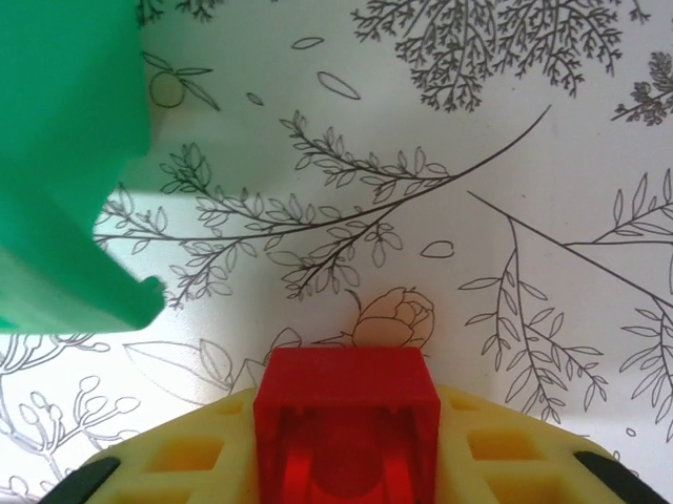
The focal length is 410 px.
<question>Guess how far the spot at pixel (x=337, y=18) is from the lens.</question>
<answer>Approx. 8 cm.</answer>
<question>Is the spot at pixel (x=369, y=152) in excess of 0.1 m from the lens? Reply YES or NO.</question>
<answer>NO.</answer>
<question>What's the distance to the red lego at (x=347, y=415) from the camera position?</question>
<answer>Approx. 7 cm.</answer>
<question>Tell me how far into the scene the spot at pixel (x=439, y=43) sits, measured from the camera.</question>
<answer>Approx. 8 cm.</answer>
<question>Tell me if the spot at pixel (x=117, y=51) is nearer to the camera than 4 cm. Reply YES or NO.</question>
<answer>NO.</answer>
